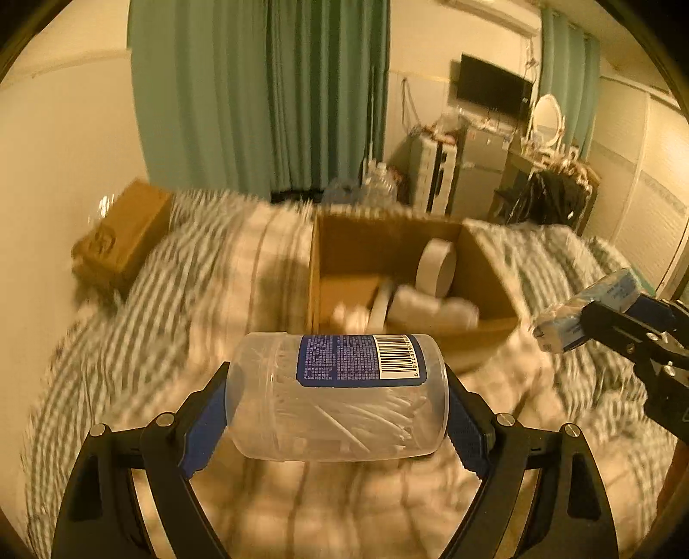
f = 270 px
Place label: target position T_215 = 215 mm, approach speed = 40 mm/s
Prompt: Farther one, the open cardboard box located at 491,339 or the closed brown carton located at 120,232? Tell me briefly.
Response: It would be the closed brown carton.

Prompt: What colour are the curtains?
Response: Green, slightly bluish

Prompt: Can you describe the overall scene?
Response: A gripper is holding a clear plastic container of cotton swabs above a bed with checked and plaid bedding. An open cardboard box with white items inside sits on the bed, and another gripper on the right holds a small wrapped package. Curtains, a suitcase and other furniture are in the background.

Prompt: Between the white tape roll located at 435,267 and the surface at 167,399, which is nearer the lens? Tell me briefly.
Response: That's the surface at 167,399.

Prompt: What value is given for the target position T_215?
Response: 215 mm

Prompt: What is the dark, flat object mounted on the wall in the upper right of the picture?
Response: It is a flat-screen television.

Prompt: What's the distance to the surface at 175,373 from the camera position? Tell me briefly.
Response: Close to 23.9 centimetres.

